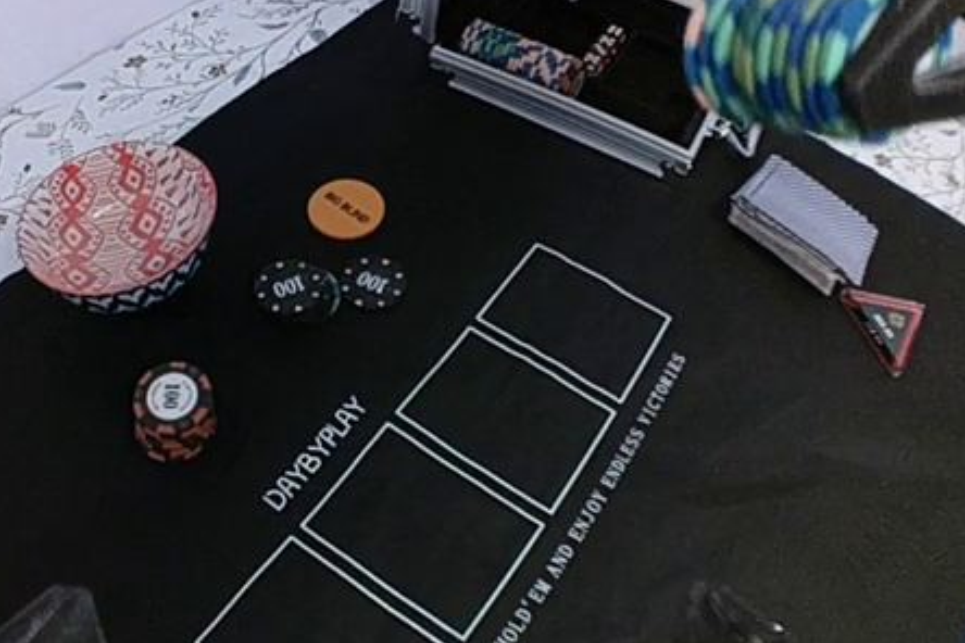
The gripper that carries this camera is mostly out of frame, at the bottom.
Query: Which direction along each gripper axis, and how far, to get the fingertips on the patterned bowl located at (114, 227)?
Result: 17 centimetres to the left, 8 centimetres down, 34 centimetres forward
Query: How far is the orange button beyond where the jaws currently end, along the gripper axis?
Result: Around 38 centimetres
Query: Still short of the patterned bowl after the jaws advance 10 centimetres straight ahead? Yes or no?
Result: Yes
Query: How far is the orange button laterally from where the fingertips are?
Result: 3 centimetres to the left
